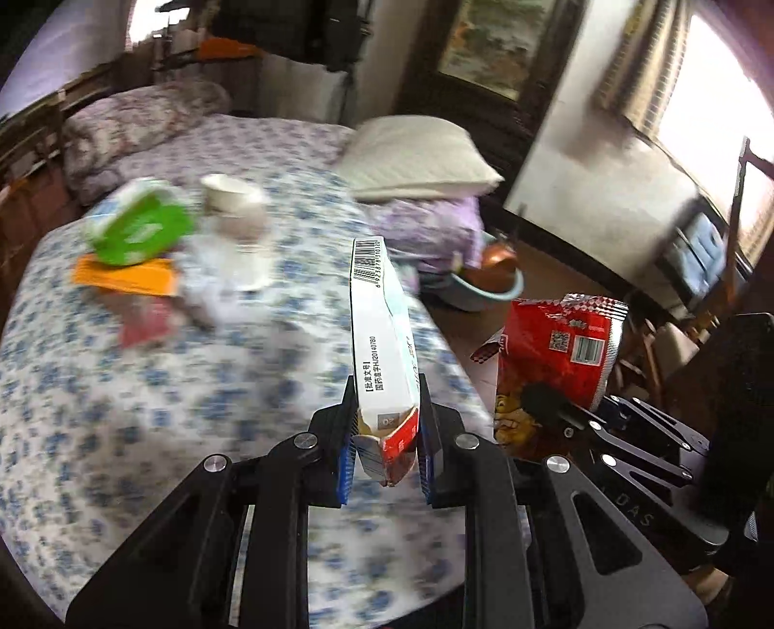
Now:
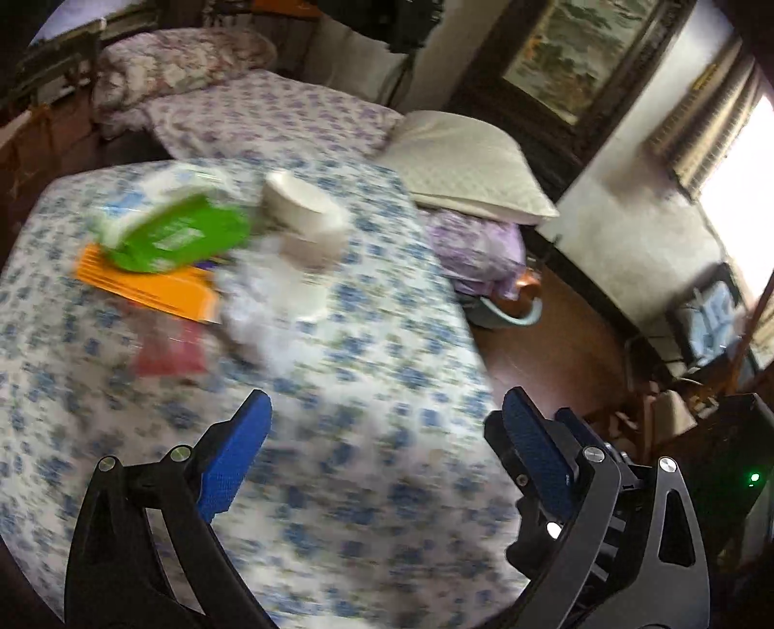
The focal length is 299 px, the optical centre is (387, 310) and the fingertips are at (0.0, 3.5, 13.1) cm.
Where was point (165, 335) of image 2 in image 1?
[140, 311]
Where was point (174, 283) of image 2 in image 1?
[145, 270]
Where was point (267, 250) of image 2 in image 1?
[207, 230]
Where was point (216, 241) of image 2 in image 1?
[171, 231]
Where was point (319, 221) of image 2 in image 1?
[240, 199]
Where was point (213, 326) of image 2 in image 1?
[177, 300]
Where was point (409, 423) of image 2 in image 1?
[348, 359]
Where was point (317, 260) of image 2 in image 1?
[245, 231]
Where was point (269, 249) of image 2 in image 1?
[208, 230]
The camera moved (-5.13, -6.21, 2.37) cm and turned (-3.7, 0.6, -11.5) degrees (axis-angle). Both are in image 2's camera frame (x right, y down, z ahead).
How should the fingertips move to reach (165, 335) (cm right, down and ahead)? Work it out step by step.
Same point in image 1: (140, 311)
Lens distortion: too large to triangulate
Depth by eye: about 13.5 cm
Right of the camera: about -12.6 cm
Down from the camera: about 1.4 cm
From the fingertips = (right, down, depth) - fingertips = (-12.6, 1.4, 13.5) - (0.0, 3.5, 13.1) = (-12.6, -2.1, 0.4) cm
Between the fingers? no
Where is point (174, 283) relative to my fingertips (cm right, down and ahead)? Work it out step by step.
Same point in image 1: (145, 270)
Lens distortion: too large to triangulate
Depth by eye: about 14.3 cm
Right of the camera: about -12.5 cm
Down from the camera: about -1.6 cm
From the fingertips = (right, down, depth) - fingertips = (-12.5, -1.6, 14.3) - (0.0, 3.5, 13.1) = (-12.5, -5.1, 1.2) cm
Between the fingers? no
